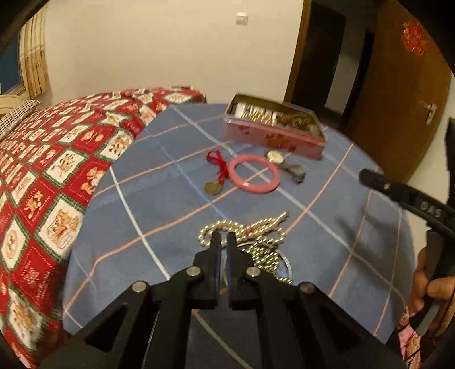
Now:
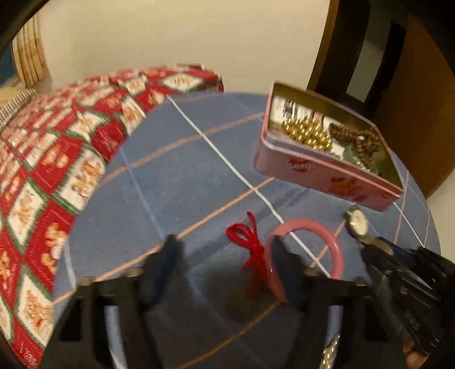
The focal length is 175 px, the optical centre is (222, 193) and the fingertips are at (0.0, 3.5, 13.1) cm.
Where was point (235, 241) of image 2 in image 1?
[211, 161]
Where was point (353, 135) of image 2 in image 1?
[291, 118]
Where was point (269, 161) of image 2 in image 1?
[228, 131]
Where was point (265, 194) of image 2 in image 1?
[228, 147]
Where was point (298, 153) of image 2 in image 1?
[243, 123]
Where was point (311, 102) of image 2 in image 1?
[264, 104]
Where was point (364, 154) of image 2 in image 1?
[298, 129]
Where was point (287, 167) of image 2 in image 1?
[238, 132]
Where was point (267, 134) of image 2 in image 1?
[226, 115]
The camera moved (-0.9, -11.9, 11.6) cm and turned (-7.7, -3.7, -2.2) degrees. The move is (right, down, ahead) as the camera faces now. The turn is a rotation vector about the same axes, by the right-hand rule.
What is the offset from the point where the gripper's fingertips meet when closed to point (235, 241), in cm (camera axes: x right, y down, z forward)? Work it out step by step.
Same point in image 1: (211, 161)
Lens distortion: small
With the camera's turn undone = (211, 161) rotated by (7.7, 3.7, 2.2) degrees = (224, 136)
Parallax in y = 136 - 241 = -105 px
Pixels from centre = 136 - 193 = -57 px
Depth = (focal length · move down - pixels from centre · move ahead) / parallax = (175 · (-11.9) - (-57) · 11.6) / (-105) = (-2082.5 - (-661.2)) / (-105) = -1421.3 / (-105) = 13.5 cm
Right of the camera = (x - centre x) · depth / focal length = (235 - 222) · 13.5 / 175 = 1.0 cm
Down from the camera = (y - centre y) · depth / focal length = (241 - 193) · 13.5 / 175 = 3.7 cm
From the fingertips = (right, down, depth) - fingertips = (1.0, 3.7, 13.5) - (0.0, 3.5, 13.1) = (1.0, 0.2, 0.4) cm
Between the fingers? yes
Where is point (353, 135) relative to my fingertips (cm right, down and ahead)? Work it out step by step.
Same point in image 1: (291, 118)
Lens distortion: noticeable, but triangulation still works here
With the camera's turn undone = (291, 118) rotated by (7.7, 3.7, 2.2) degrees = (314, 89)
Parallax in y = 89 - 135 = -46 px
Pixels from centre = 89 - 193 = -104 px
Depth = (focal length · move down - pixels from centre · move ahead) / parallax = (175 · (-11.9) - (-104) · 11.6) / (-46) = (-2082.5 - (-1206.4)) / (-46) = -876.1 / (-46) = 19.0 cm
Right of the camera ≈ 19.2 cm
Down from the camera ≈ -8.5 cm
From the fingertips = (right, down, depth) - fingertips = (19.2, -8.5, 19.0) - (0.0, 3.5, 13.1) = (19.2, -12.0, 5.9) cm
Between the fingers? no
